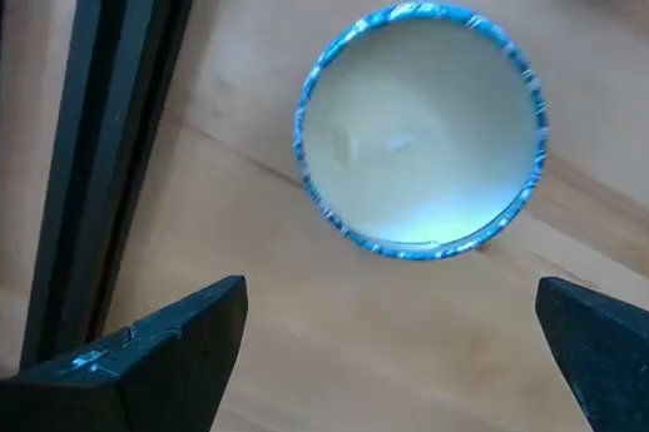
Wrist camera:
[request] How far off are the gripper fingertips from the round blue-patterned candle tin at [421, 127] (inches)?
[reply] The round blue-patterned candle tin at [421, 127] is 1.8 inches away.
